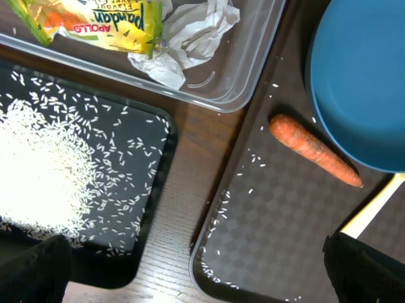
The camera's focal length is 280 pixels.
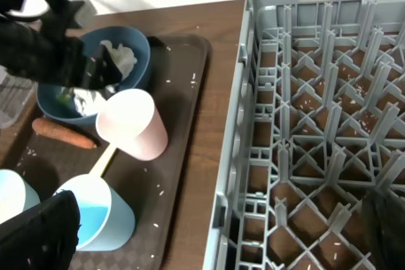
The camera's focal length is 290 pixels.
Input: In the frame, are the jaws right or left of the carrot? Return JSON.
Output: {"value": "right"}
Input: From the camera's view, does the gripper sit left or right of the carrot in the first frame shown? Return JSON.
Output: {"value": "left"}
